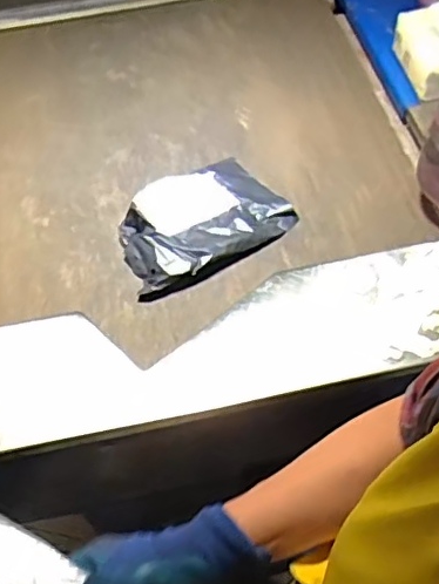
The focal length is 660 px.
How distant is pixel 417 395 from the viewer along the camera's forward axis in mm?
449

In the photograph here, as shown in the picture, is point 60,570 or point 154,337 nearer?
point 60,570

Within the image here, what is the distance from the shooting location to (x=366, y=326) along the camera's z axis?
72.5 cm

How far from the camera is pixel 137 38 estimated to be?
108.6 cm

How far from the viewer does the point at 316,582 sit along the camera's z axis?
46.5 cm

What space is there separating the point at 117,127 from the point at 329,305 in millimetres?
451

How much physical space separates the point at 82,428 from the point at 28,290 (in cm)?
22.9

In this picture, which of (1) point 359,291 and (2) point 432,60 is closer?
(1) point 359,291

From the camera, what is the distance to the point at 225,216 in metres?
0.84

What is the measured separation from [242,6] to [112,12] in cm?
21.3

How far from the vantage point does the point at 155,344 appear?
29.83 inches

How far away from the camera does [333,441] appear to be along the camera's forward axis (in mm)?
499

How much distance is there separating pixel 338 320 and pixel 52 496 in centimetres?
41.2

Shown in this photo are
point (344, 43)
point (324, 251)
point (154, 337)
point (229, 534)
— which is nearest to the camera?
point (229, 534)

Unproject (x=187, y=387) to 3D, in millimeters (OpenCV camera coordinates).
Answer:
(-34, 101, 686)

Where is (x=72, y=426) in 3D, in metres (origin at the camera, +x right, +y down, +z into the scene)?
(-0.154, 0.141, 0.676)

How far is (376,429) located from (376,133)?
1.972 feet

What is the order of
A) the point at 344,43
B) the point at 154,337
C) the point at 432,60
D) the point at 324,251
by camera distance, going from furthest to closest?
the point at 344,43 → the point at 432,60 → the point at 324,251 → the point at 154,337

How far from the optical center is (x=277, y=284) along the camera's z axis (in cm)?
76.4

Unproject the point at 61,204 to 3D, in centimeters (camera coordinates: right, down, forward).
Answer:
(-21.0, -11.4, 89.8)

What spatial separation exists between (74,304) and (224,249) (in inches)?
7.63

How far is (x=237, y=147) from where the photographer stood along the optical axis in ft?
3.13
